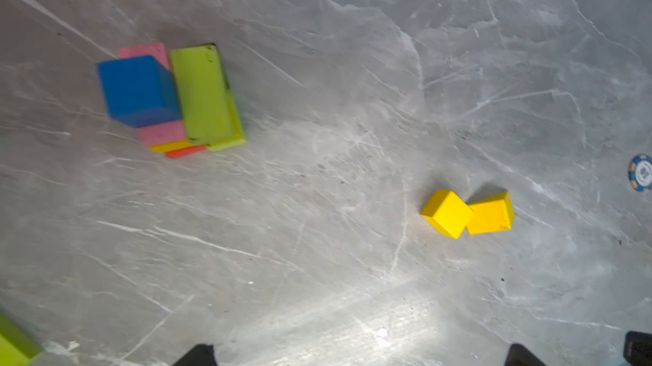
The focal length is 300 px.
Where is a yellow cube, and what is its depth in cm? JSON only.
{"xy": [448, 213], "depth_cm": 26.3}
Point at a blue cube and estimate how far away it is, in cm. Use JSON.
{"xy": [140, 91], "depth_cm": 17.2}
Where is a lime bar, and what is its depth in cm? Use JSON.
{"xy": [207, 105], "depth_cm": 20.7}
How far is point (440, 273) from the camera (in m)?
0.294
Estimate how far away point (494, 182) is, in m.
0.306
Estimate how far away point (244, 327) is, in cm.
25.6
